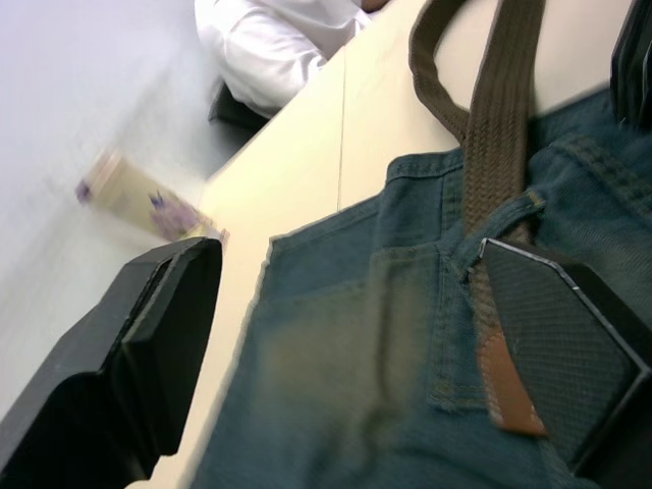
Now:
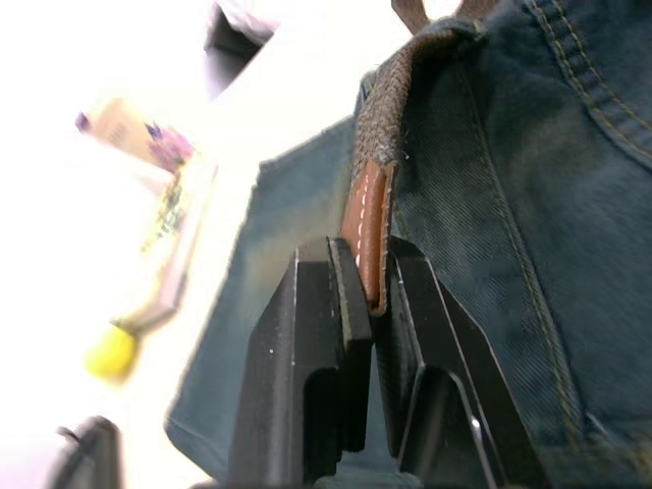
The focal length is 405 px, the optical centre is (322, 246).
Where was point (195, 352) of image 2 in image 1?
[199, 458]
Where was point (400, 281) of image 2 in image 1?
on the gripper
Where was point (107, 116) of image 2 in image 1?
[110, 185]
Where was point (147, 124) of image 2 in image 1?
[150, 194]
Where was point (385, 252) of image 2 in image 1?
on the gripper
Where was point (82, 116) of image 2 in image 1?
[83, 185]
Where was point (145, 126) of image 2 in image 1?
[148, 196]
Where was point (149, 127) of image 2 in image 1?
[152, 198]
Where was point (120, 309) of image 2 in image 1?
hidden
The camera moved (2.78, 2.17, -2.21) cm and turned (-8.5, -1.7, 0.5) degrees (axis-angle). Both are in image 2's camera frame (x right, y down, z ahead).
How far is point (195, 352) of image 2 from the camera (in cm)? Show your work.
Same point in image 1: (199, 458)
Lens distortion: small
Without the rotation = (199, 458) rotated by (8.5, 1.7, -0.5) degrees = (221, 386)
Disparity in y = 386 - 352 = 34 px
Pixels from centre = 386 - 246 = 140 px
Depth = (focal length · move down - pixels from centre · move ahead) / disparity = (405 · 2.17 - 140 · (-2.21)) / 34 = (878.85 - (-309.4)) / 34 = 1188.25 / 34 = 34.9 cm
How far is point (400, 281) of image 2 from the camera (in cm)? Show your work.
Same point in image 1: it moves with the camera, so can't triangulate
Estimated depth ≈ 6.9 cm
